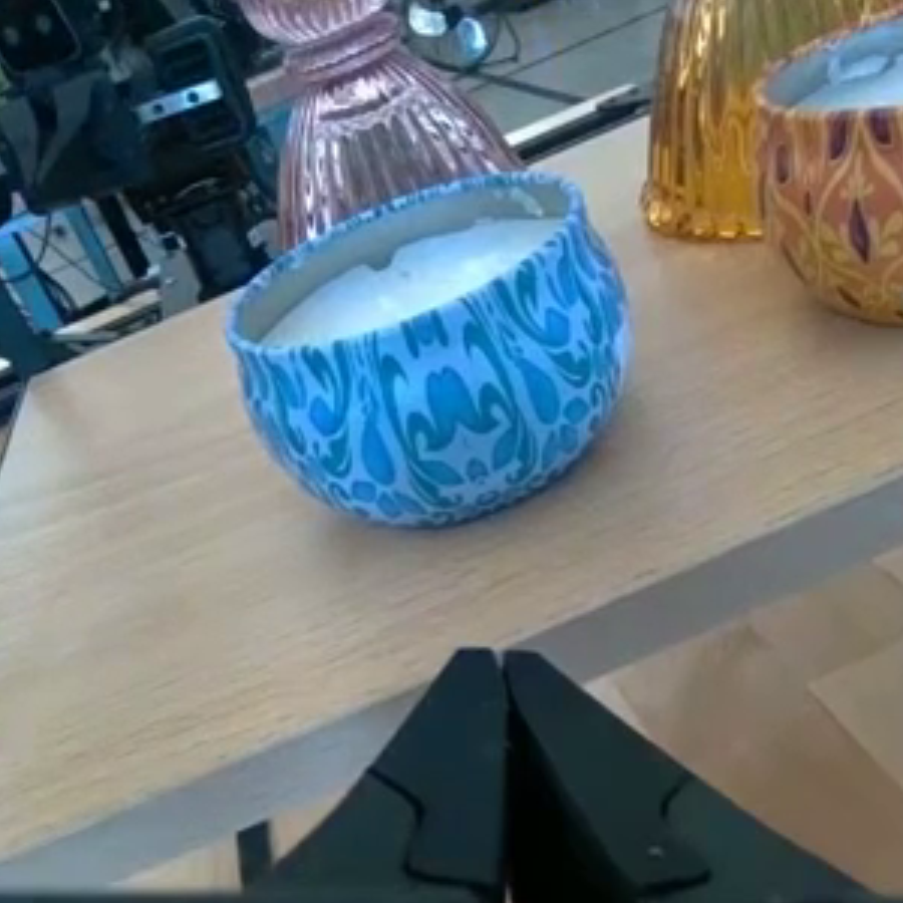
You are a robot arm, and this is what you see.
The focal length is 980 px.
> I'd like to know the width of the blue cup at pixel <422, 416>.
0.056 m.
